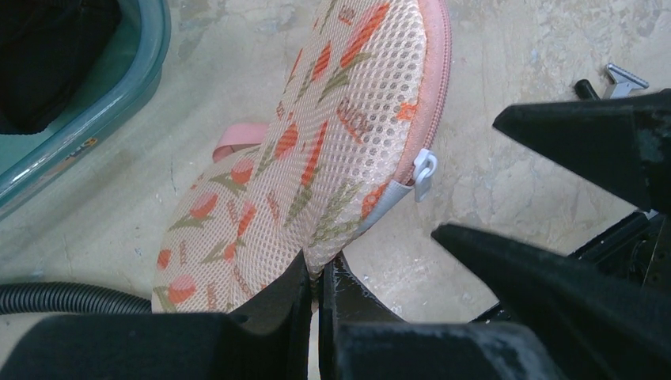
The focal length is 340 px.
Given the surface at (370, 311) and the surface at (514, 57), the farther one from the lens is the surface at (514, 57).
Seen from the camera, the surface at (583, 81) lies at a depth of 362 mm.
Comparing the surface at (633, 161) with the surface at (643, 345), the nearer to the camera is the surface at (643, 345).
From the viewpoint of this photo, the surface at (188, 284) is 192 mm away.
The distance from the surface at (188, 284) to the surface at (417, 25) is 175 mm.
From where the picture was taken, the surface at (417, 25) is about 103 mm away.
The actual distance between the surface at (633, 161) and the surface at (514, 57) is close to 286 mm.
